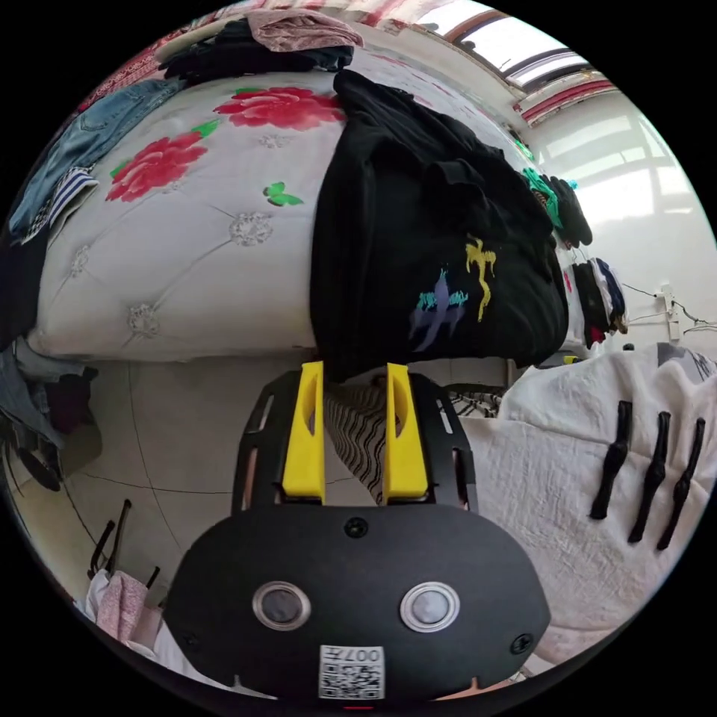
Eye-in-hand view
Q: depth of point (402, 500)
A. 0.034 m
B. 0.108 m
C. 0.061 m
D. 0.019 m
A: C
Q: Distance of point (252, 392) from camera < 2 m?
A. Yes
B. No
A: A
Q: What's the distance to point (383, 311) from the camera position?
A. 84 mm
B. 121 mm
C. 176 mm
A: C
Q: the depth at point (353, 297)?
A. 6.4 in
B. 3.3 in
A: A
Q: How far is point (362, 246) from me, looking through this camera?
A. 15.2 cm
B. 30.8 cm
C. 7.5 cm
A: A
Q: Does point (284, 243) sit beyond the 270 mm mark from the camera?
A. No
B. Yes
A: A
